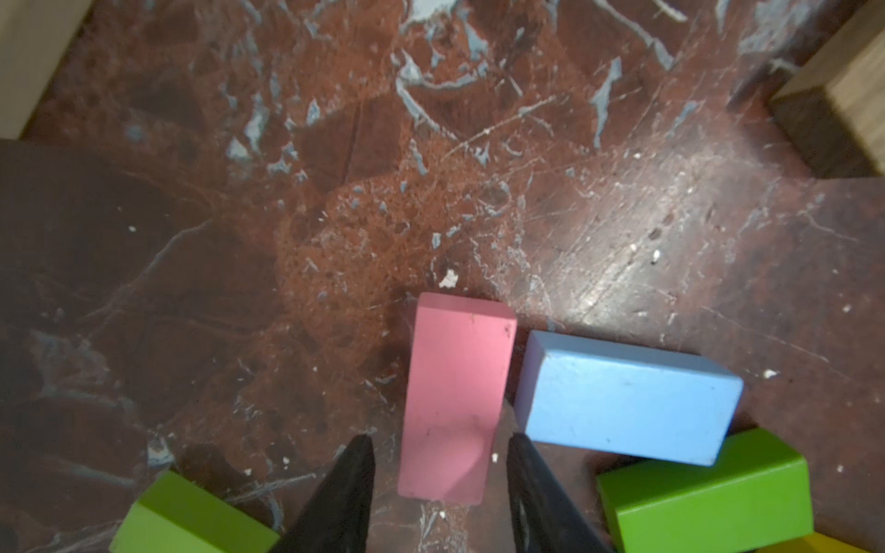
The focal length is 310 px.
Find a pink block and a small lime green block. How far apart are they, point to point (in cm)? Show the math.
Pink block: pixel (465, 331), depth ~ 8.8 cm
Small lime green block: pixel (179, 519), depth ~ 10.7 cm
Gap across the image ~ 11.6 cm
Depth gap = 10.7 - 8.8 = 1.9 cm
Straight-line distance = sqrt(gap across the image**2 + depth gap**2) = sqrt(11.6**2 + 1.9**2) = 11.8 cm
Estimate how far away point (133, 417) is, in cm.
11.1
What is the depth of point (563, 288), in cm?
10.0
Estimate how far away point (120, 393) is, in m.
0.109
